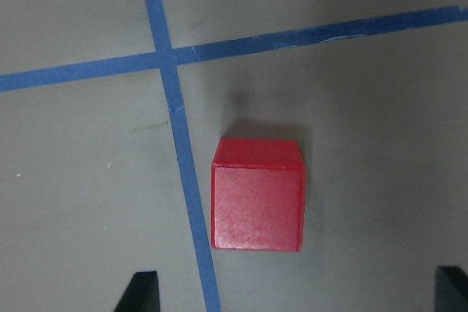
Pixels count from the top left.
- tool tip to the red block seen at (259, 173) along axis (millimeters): 77
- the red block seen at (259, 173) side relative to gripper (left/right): left
